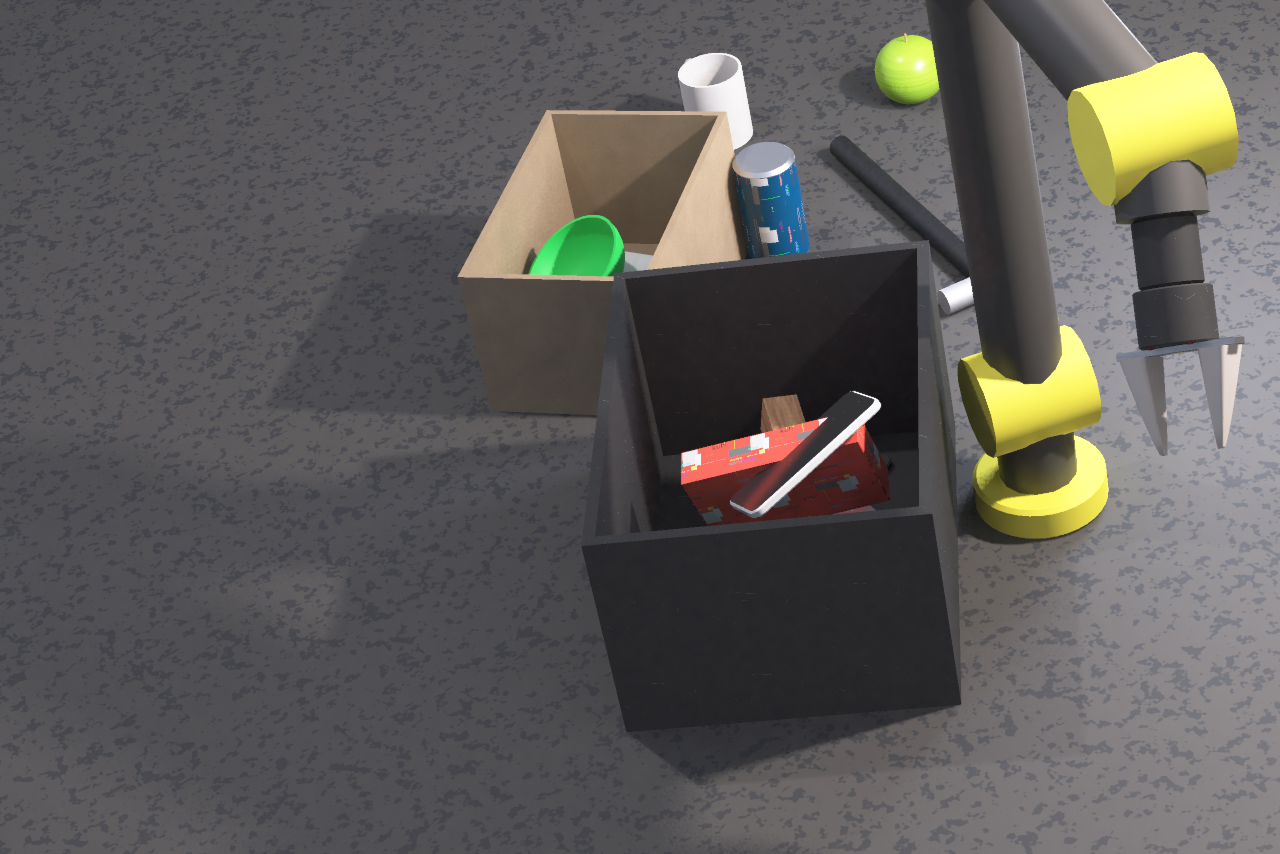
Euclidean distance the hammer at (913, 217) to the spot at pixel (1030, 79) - 0.31 m
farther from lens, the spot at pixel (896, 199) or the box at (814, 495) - the spot at pixel (896, 199)
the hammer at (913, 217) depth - 3.35 m
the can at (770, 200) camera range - 3.30 m
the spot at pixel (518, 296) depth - 3.13 m
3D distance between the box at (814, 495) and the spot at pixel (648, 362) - 0.27 m
